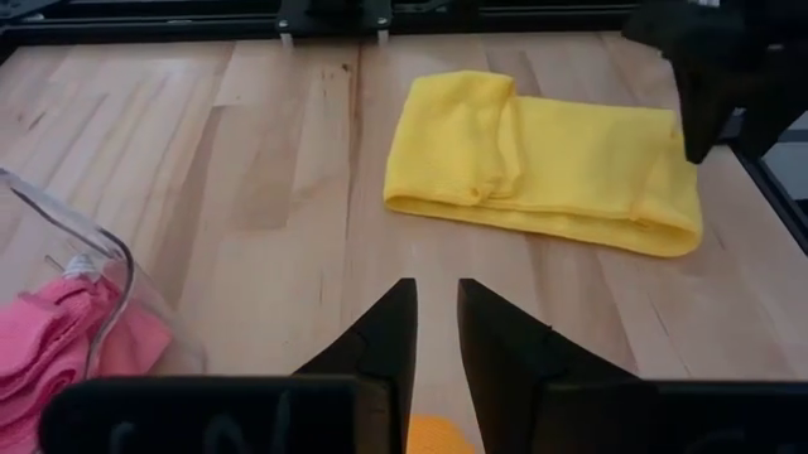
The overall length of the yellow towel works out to 23.5 centimeters.
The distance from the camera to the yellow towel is 32.9 centimeters.
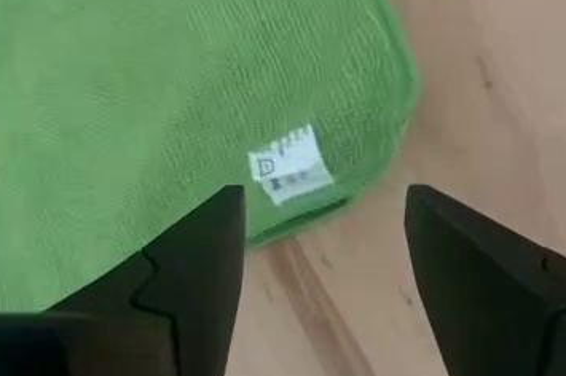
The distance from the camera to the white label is 17.5 centimeters.
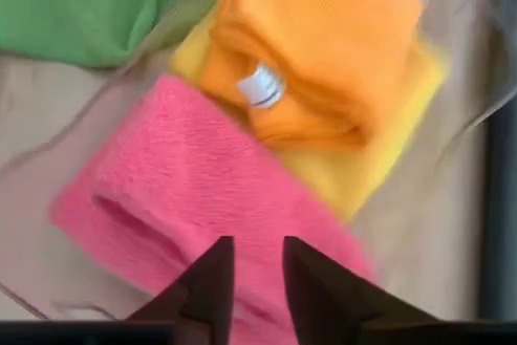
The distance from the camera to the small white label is 16.9 centimeters.
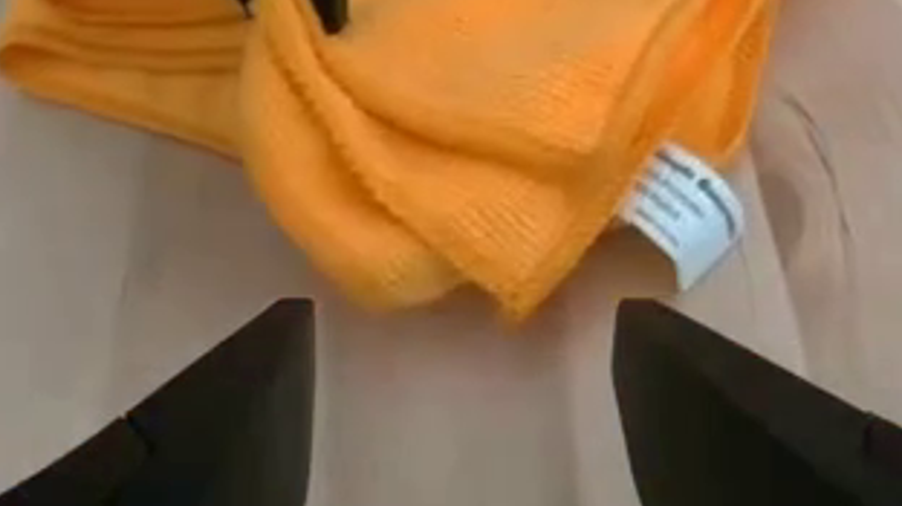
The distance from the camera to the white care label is 18.1 centimeters.
